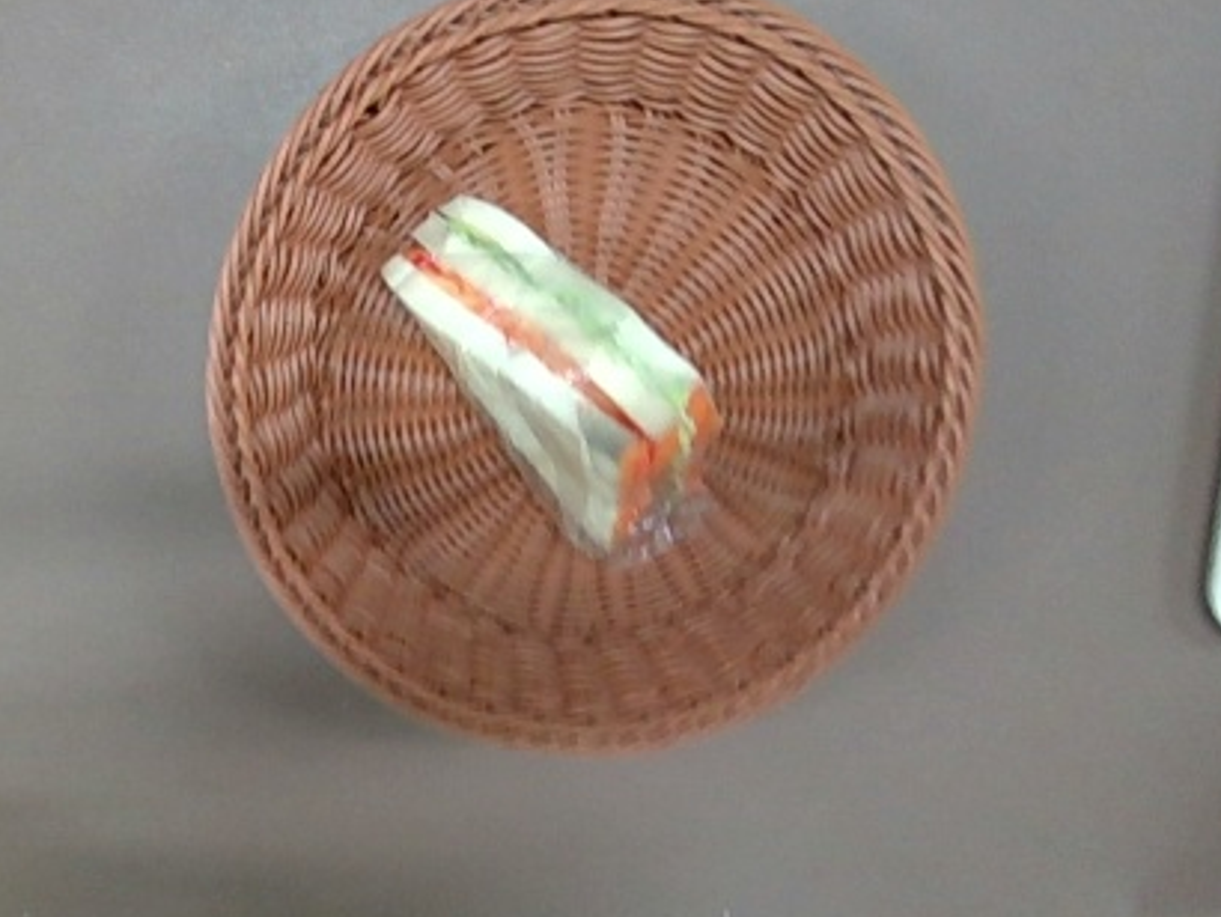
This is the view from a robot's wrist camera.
Query: Which side of the image centre is crowded by the reddish-brown wicker basket near (x=305, y=519), left or right?
Result: left
Query: Between the reddish-brown wicker basket near (x=305, y=519) and the image centre, which has the larger pixel x-coordinate, the object or the centre?
Result: the centre
